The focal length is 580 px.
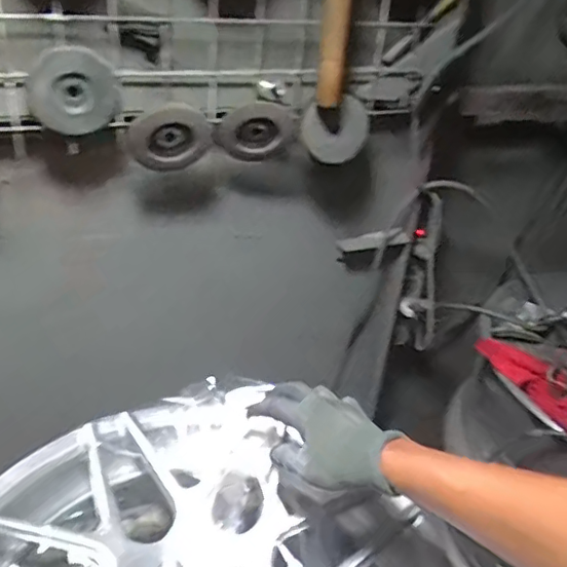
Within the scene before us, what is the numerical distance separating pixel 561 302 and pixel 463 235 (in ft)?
0.607

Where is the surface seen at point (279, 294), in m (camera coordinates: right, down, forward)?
(-0.006, 0.017, 0.899)

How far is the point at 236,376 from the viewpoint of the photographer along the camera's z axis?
947 mm

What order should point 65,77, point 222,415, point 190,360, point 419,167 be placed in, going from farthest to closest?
1. point 190,360
2. point 419,167
3. point 222,415
4. point 65,77

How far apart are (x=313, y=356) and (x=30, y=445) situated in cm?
44.1

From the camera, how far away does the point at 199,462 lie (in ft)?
2.194

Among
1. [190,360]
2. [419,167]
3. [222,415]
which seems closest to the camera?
[222,415]

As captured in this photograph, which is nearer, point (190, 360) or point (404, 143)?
point (404, 143)

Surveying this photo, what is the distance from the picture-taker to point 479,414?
85.0 centimetres

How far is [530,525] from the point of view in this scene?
412mm

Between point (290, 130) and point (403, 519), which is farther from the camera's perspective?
point (290, 130)

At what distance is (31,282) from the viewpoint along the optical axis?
0.763 metres

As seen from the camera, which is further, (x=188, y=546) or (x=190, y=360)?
(x=190, y=360)

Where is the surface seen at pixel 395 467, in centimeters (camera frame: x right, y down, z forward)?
(9.6, 15.7, 49.6)

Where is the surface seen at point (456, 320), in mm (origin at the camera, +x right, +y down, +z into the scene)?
(306, 66, 1032)

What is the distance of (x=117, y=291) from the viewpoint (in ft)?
2.746

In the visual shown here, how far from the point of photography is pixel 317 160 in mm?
729

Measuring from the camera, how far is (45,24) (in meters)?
0.557

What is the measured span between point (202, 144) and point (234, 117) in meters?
0.049

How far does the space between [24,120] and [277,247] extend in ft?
1.252

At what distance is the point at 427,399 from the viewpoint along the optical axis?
3.962ft

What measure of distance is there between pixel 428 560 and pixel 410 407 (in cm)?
65.6

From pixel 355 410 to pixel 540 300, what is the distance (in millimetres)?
498
